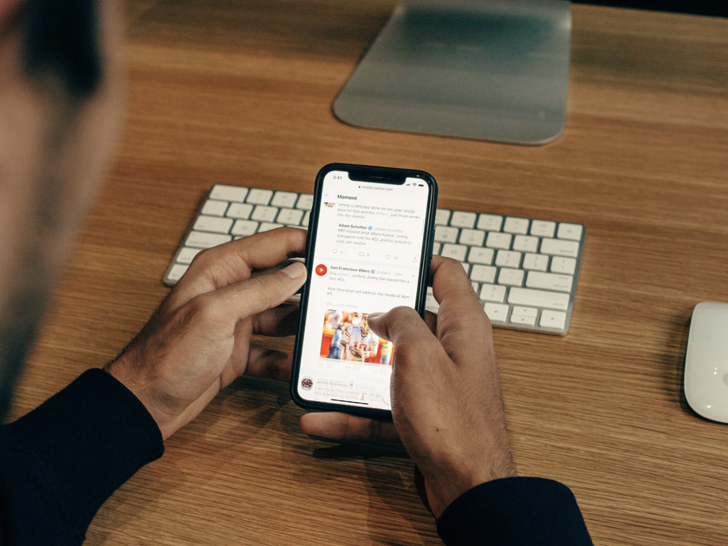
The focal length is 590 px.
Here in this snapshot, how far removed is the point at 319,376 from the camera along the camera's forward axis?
1.71 feet

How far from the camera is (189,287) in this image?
1.72 feet

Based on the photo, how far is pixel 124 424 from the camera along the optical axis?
47 centimetres

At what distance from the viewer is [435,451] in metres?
0.43

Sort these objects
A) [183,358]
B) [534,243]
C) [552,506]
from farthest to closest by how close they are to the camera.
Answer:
[534,243]
[183,358]
[552,506]

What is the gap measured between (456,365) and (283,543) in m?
0.18

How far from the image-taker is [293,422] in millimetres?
520

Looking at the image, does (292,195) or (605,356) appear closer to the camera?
(605,356)

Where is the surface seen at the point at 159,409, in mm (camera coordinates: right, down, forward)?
(-169, 113, 496)

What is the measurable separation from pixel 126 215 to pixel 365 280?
34 cm

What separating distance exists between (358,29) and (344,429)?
0.70m

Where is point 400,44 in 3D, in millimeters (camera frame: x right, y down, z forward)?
(55, -344, 894)

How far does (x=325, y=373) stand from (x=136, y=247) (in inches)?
11.5

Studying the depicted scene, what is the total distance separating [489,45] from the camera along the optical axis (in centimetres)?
87

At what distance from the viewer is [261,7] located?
1.02 meters

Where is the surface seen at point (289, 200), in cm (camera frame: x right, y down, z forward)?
(-8, -8, 67)

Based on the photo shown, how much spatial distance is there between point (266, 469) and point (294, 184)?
14.3 inches

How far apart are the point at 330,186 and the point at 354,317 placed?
123 millimetres

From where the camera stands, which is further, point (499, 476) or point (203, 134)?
point (203, 134)

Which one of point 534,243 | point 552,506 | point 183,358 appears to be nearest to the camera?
point 552,506

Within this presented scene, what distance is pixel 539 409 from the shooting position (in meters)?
0.51

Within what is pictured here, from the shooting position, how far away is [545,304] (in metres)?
0.58

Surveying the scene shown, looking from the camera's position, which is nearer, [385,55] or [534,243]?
[534,243]
